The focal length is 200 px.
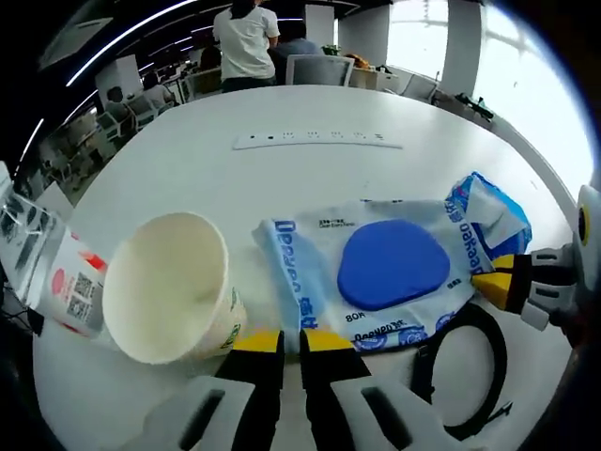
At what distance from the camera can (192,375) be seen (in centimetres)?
11.1

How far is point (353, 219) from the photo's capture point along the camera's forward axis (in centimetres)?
17.2

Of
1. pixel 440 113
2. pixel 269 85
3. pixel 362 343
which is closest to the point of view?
pixel 362 343

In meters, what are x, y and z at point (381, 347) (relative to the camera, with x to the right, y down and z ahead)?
(0.059, 0.077, 0.116)

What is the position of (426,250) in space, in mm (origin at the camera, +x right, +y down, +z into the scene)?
(119, 11, 156)

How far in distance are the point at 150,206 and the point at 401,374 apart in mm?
346

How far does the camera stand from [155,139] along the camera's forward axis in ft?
1.305

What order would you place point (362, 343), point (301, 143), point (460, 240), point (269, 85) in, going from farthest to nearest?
point (269, 85) > point (301, 143) > point (460, 240) > point (362, 343)

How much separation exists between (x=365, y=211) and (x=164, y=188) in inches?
11.05

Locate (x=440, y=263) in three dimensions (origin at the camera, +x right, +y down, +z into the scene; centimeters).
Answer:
(13.2, 2.3, 14.8)

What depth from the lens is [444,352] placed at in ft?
0.370

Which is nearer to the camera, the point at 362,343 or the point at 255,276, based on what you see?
the point at 362,343

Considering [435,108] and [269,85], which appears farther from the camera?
[269,85]

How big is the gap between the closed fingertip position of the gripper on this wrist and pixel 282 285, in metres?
0.025

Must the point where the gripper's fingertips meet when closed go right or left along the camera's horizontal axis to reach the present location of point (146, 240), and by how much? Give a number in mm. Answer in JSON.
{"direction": "left", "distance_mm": 83}

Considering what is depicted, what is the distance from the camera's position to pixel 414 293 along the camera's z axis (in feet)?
0.442

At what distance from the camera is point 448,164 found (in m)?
0.280

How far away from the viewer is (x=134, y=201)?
0.774ft

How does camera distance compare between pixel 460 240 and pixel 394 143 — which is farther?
pixel 394 143

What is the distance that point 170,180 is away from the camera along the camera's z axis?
0.256 meters

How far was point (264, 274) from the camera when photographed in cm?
16.4

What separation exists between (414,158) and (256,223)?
286 millimetres

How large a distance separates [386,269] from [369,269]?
1.5cm

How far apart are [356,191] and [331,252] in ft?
0.349

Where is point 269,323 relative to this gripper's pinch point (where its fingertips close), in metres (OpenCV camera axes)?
(-0.018, 0.012, 0.012)

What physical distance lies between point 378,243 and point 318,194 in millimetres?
96

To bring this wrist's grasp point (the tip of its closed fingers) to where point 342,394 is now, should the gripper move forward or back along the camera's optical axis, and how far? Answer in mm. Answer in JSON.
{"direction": "back", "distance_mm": 73}
